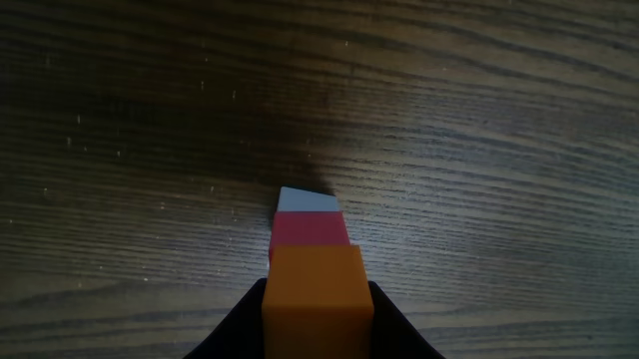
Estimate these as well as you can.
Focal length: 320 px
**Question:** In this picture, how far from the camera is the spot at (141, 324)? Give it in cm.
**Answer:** About 16.8 centimeters.

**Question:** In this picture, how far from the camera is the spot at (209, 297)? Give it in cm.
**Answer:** About 16.4 centimeters.

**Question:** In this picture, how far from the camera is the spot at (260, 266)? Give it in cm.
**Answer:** About 15.9 centimeters.

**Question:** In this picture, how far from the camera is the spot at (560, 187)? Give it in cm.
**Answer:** About 15.2 centimeters.

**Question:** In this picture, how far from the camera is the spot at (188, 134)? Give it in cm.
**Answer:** About 13.7 centimeters.

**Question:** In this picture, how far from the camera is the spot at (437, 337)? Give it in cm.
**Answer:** About 17.9 centimeters.

